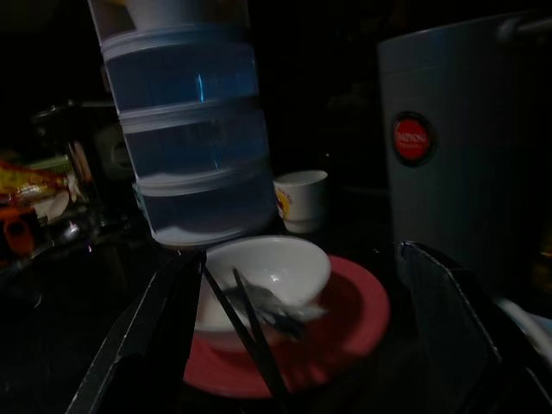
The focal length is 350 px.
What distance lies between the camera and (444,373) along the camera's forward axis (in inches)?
3.18

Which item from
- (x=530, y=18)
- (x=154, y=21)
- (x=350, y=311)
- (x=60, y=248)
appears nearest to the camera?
(x=530, y=18)

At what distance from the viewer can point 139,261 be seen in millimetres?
566

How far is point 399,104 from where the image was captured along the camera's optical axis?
0.925ft

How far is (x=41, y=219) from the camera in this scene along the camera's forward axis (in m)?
0.771

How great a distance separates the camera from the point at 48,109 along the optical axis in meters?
0.674

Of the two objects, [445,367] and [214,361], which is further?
[214,361]

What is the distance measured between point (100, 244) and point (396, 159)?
1.912ft

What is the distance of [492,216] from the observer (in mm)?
256

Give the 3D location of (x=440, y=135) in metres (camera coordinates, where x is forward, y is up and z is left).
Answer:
(0.263, 0.049, -0.123)

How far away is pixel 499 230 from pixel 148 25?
47.0 centimetres

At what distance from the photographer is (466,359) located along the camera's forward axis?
0.243ft

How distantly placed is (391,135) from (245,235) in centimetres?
30.9

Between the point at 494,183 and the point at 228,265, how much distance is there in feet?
0.851

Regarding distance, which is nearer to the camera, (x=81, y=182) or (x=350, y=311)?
(x=350, y=311)

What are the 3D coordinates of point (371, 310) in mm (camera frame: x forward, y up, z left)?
(313, -99, -85)

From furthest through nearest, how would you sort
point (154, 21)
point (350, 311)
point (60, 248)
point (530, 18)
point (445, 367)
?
point (60, 248) → point (154, 21) → point (350, 311) → point (530, 18) → point (445, 367)

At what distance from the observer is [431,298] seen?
3.58 inches

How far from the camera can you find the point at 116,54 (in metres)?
0.466

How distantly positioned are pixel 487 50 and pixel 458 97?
3.3cm

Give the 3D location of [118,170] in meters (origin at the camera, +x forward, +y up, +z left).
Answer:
(0.739, 0.066, 0.335)

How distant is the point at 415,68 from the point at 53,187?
935 mm

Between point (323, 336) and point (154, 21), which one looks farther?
point (154, 21)
